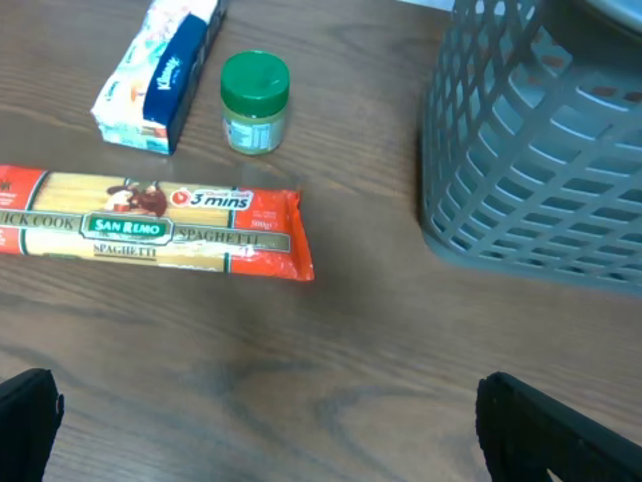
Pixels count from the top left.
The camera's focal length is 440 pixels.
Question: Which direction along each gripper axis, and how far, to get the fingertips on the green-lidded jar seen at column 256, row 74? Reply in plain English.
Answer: Looks like 0.011 m to the left, 0.034 m up and 0.359 m forward.

